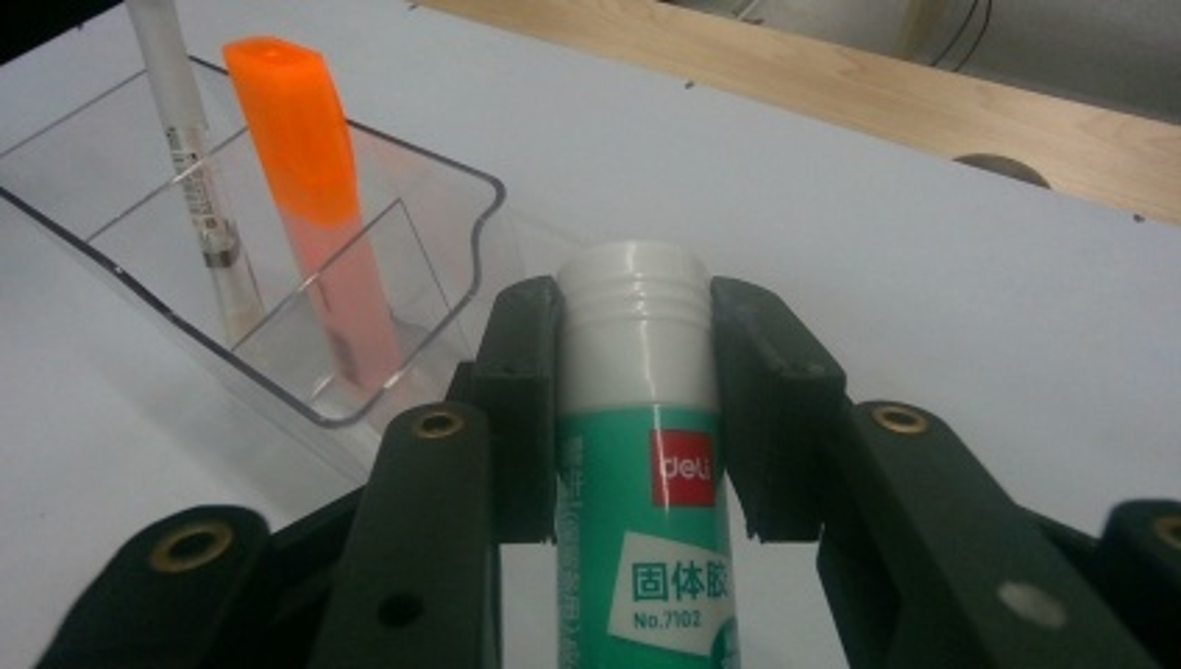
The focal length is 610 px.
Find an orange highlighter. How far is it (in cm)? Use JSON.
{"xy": [279, 76], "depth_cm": 13.1}
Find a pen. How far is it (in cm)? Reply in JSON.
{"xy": [165, 71], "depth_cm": 16.8}
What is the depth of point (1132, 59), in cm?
123.2
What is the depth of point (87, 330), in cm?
25.2
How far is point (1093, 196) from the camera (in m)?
0.276
